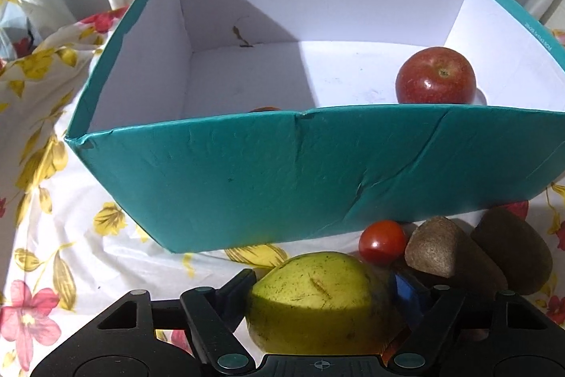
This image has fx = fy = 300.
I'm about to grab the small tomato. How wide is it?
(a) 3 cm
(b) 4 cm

(a)

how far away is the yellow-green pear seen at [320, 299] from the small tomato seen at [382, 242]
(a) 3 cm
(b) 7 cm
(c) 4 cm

(b)

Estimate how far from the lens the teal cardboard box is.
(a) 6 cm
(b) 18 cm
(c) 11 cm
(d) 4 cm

(c)

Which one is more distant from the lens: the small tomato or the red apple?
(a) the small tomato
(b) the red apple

(b)

